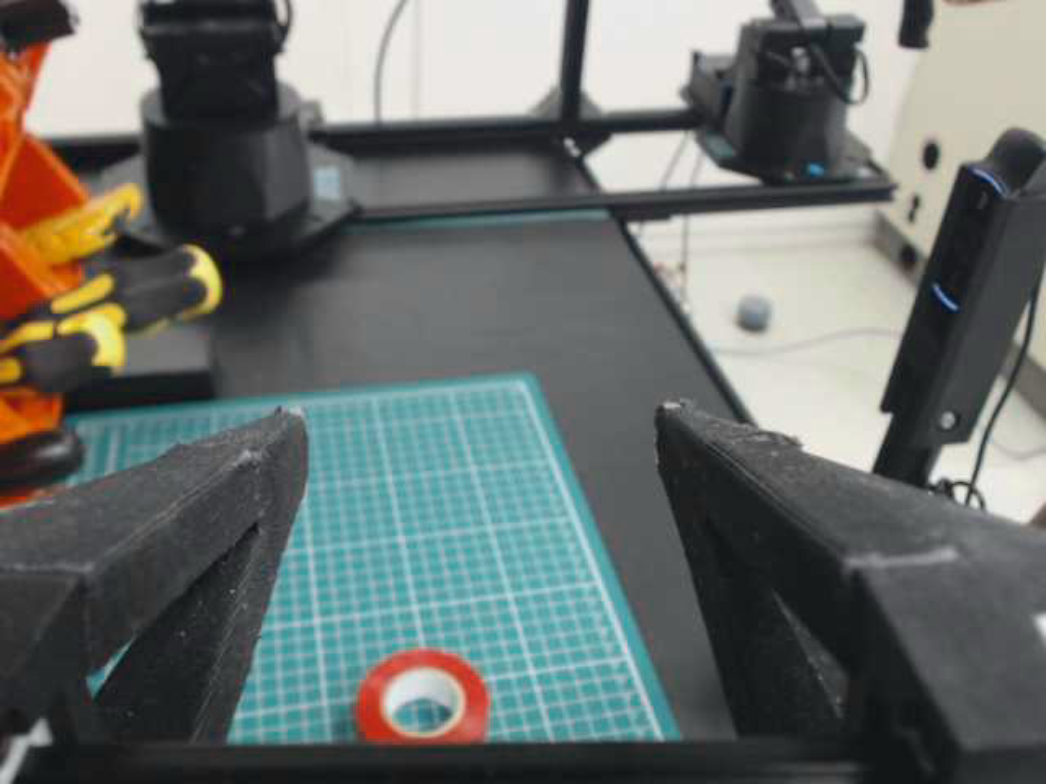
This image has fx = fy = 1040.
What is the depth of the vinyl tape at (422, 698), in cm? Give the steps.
True size ≈ 5.9 cm
Edge pixels: (357, 696), (489, 696)
Size in pixels = 489 - 357 = 132 px
Depth = focal length · true size / size in pixels = 1040 · 5.9 / 132 = 46.5 cm
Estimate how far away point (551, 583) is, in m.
0.55
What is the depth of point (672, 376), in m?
0.70
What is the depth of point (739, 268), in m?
2.31
